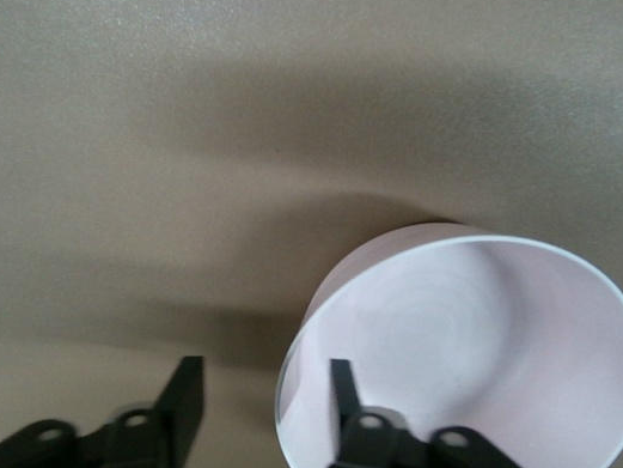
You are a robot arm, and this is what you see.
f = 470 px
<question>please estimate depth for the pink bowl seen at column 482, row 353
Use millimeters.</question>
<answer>194 mm</answer>
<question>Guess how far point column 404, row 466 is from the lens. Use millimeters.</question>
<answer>109 mm</answer>
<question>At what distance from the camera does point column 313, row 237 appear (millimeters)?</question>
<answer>174 mm</answer>
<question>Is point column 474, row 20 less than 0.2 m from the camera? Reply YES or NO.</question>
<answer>YES</answer>
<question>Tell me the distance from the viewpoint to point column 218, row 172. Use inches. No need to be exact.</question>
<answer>6 in</answer>
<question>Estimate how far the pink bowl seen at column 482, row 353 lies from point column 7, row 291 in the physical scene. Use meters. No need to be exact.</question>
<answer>0.19 m</answer>
